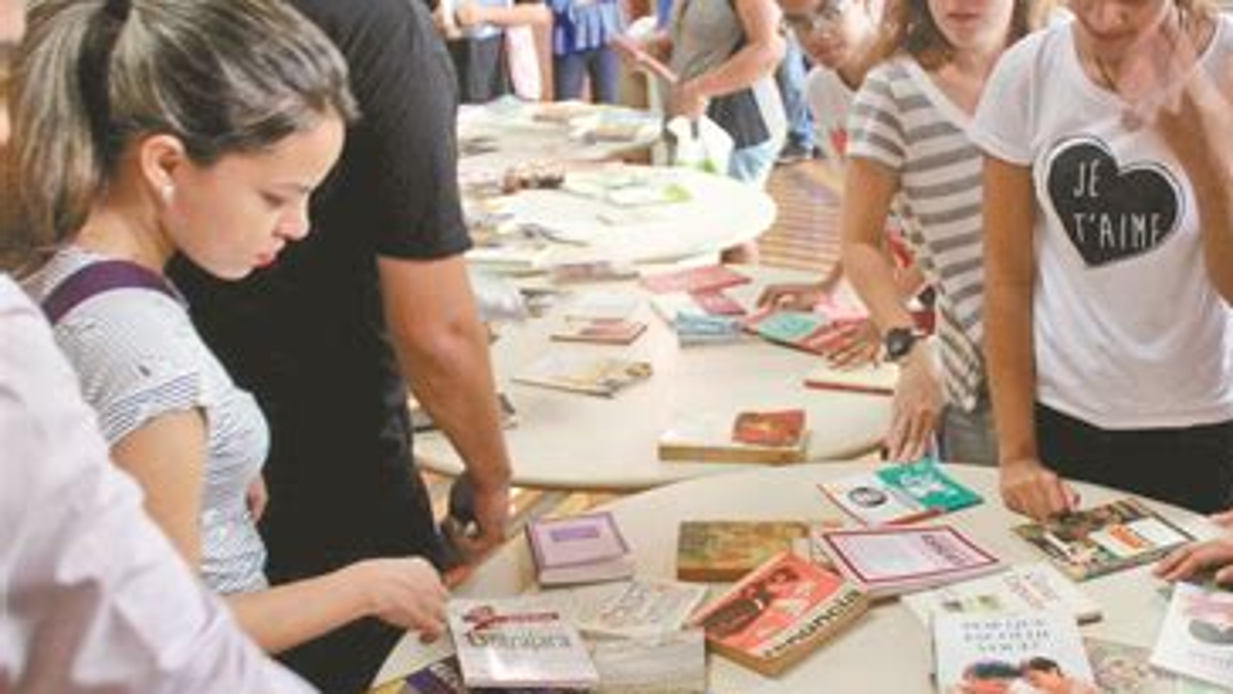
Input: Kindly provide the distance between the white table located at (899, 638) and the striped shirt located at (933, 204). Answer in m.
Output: Close to 0.78 metres.
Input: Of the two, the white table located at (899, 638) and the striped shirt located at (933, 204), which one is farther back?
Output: That's the striped shirt.
